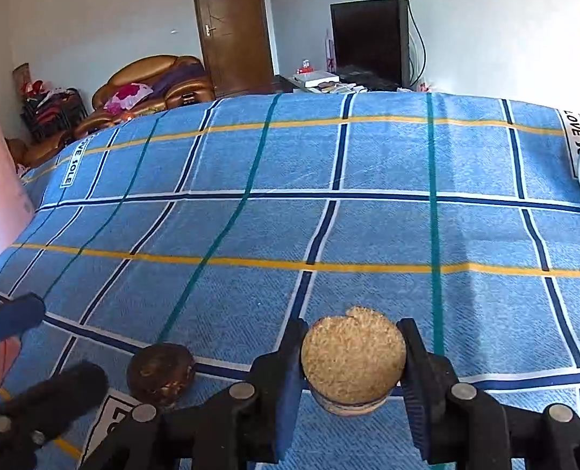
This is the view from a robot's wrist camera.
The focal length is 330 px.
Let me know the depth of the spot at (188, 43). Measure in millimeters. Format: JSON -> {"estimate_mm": 3527}
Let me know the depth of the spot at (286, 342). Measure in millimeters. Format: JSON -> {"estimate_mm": 102}
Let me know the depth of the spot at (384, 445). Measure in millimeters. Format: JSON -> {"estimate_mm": 113}
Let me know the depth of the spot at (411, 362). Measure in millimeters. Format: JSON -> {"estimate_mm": 86}
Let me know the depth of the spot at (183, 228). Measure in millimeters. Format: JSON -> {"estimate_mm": 275}
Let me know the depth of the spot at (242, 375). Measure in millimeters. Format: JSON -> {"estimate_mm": 158}
